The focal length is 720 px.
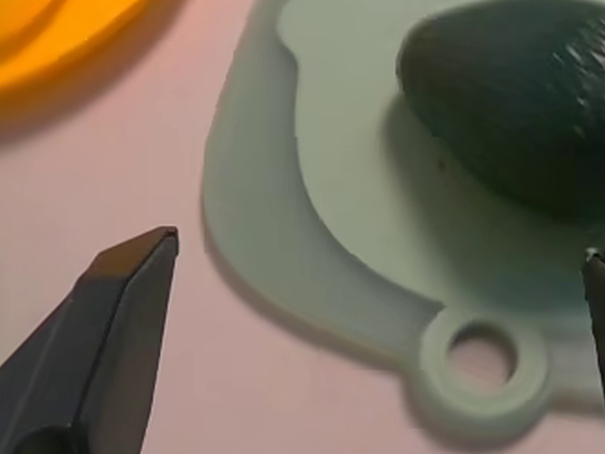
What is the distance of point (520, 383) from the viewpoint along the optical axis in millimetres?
183

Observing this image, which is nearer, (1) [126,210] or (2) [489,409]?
(2) [489,409]

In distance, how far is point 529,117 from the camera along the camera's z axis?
0.554ft

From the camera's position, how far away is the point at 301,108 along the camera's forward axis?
0.245 metres

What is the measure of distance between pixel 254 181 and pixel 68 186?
0.071 metres

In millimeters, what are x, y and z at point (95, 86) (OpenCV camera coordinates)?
(-79, -54, 277)

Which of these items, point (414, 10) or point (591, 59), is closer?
point (591, 59)

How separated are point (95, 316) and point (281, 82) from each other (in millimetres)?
171

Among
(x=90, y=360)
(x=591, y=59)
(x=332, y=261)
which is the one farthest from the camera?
(x=332, y=261)

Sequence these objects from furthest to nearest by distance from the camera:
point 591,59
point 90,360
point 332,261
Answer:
1. point 332,261
2. point 591,59
3. point 90,360

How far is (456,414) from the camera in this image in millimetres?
184

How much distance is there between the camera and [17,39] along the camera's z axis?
0.289m

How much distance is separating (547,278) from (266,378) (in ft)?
0.275

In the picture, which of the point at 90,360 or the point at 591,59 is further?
the point at 591,59

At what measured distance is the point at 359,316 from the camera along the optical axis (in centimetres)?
20.7

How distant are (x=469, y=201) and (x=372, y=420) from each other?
0.229 feet

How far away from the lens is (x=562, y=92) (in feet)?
0.534

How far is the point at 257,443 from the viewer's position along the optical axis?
0.199 metres

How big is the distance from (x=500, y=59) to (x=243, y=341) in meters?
0.107

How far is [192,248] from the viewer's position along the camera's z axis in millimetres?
234

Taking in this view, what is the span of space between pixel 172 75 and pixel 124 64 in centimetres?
2.3

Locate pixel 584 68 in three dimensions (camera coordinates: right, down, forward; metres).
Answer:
(0.064, -0.036, 0.161)

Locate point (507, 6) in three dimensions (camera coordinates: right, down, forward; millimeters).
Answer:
(53, -57, 185)
